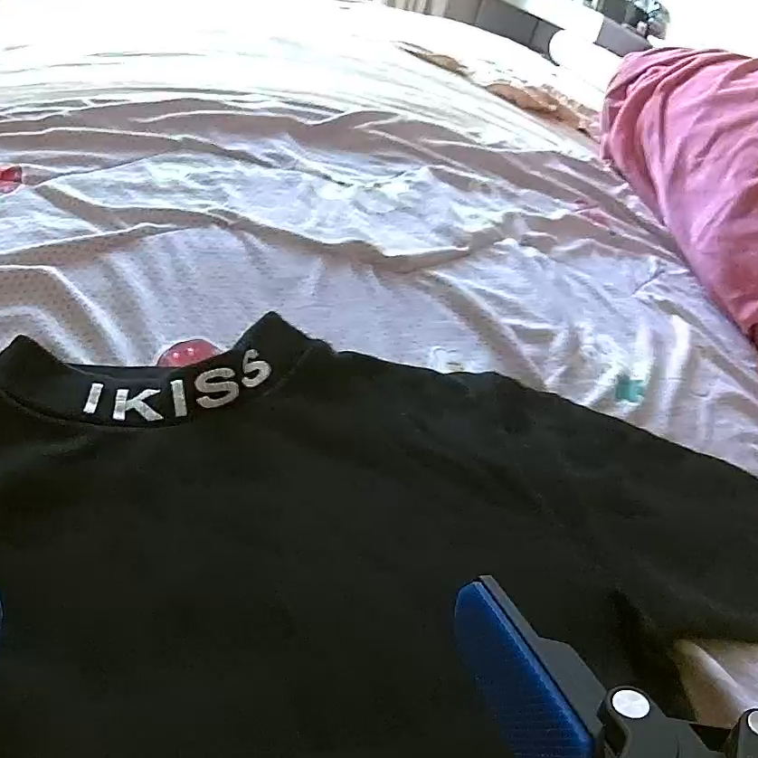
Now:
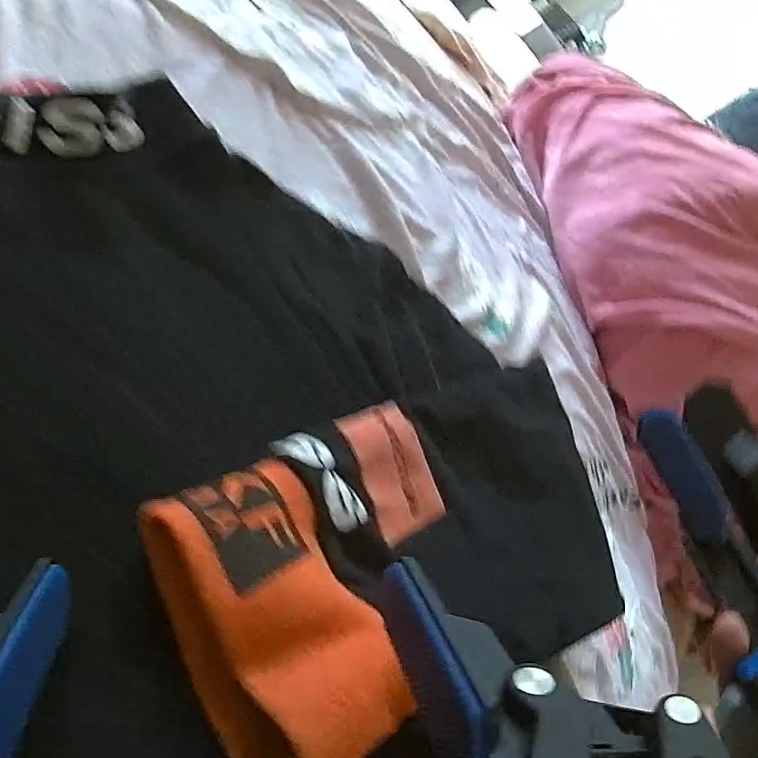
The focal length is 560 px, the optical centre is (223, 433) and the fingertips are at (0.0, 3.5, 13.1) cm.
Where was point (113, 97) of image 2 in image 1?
[237, 352]
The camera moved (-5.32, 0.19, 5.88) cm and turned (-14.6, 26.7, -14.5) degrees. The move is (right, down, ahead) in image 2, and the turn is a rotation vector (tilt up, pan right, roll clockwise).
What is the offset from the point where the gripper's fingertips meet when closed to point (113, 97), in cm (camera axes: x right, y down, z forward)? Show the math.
In image 1: (237, 352)
Lens distortion: too large to triangulate
Estimated depth ~ 17.1 cm
Right of the camera ~ -3.9 cm
Down from the camera ~ -12.0 cm
From the fingertips = (right, down, depth) - fingertips = (-3.9, -12.0, 17.1) - (0.0, 3.5, 13.1) = (-3.9, -15.5, 4.0) cm
Would closing now pinch that exact spot? no
